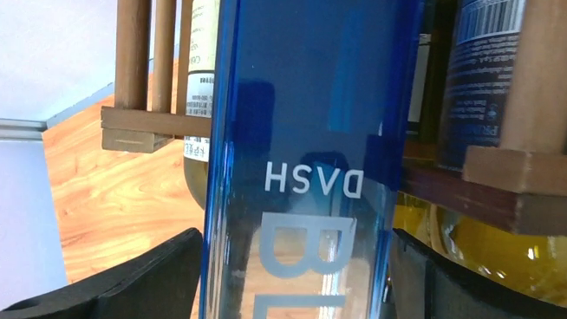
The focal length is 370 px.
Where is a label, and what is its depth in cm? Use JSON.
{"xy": [205, 14], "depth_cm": 19.0}
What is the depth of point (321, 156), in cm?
11.1
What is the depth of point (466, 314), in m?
0.076
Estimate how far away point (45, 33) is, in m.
0.411
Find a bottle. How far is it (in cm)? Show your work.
Position in the image: (312, 108)
Endpoints: (209, 183), (395, 197)
Apparent size = √((395 − 209)² + (197 − 183)²) = 187 px
True size ≈ 5.8 cm
Depth = focal length × true size ÷ apparent size = 370 × 5.8 ÷ 187 = 11.5 cm
